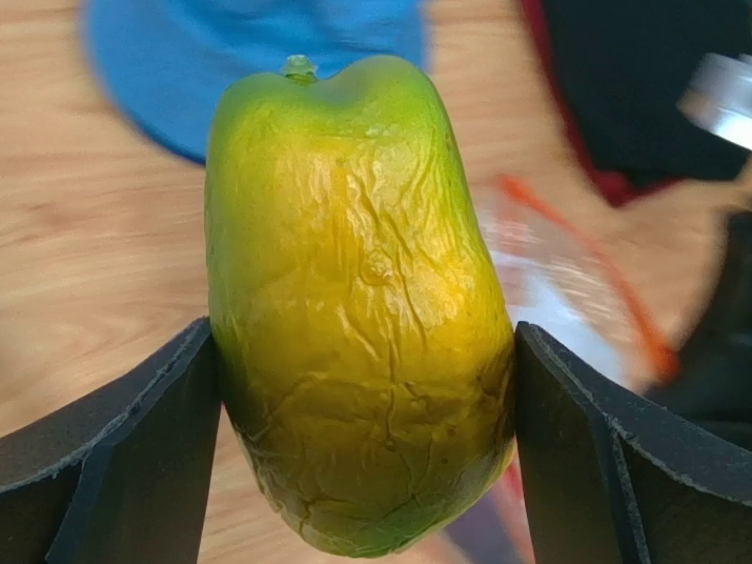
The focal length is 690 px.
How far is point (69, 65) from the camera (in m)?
0.47
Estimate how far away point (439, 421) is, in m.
0.12
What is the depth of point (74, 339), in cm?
42.4
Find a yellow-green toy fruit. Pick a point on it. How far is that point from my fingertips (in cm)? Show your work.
Where the fingertips would meet: at (370, 340), depth ≈ 14.9 cm
Yellow-green toy fruit: at (356, 302), depth ≈ 12.1 cm
Forward = object depth - fingertip depth = 12.1 - 14.9 = -2.8 cm
Right of the fingertips ≈ -0.3 cm
Down from the fingertips ≈ -1.0 cm
Distance = sqrt(forward^2 + right^2 + down^2) = sqrt((-2.8)^2 + (-0.3)^2 + (-1.0)^2) = 3.0 cm
